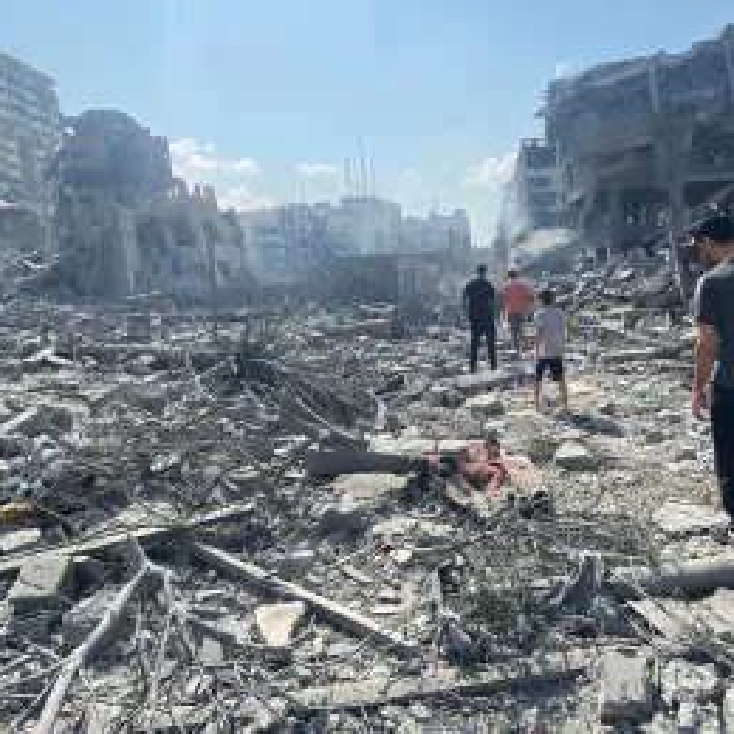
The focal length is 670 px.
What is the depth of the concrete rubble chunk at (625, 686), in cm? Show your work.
Edge pixels: (625, 651), (625, 721)
True size ≈ 24.1 cm
Size in pixels = 721 - 651 = 70 px
Distance = focal length * true size / size in pixels = 670 * 24.1 / 70 = 230.7 cm
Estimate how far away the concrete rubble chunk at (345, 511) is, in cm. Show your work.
Edge pixels: (318, 516), (367, 516)
True size ≈ 29.2 cm
Size in pixels = 367 - 318 = 49 px
Distance = focal length * true size / size in pixels = 670 * 29.2 / 49 = 399.3 cm
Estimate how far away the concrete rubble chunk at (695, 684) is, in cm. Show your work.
Edge pixels: (659, 681), (724, 681)
True size ≈ 23.0 cm
Size in pixels = 724 - 659 = 65 px
Distance = focal length * true size / size in pixels = 670 * 23.0 / 65 = 237.1 cm
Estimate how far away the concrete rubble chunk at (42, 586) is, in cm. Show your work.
Edge pixels: (7, 591), (75, 591)
True size ≈ 33.7 cm
Size in pixels = 75 - 7 = 68 px
Distance = focal length * true size / size in pixels = 670 * 33.7 / 68 = 332.0 cm
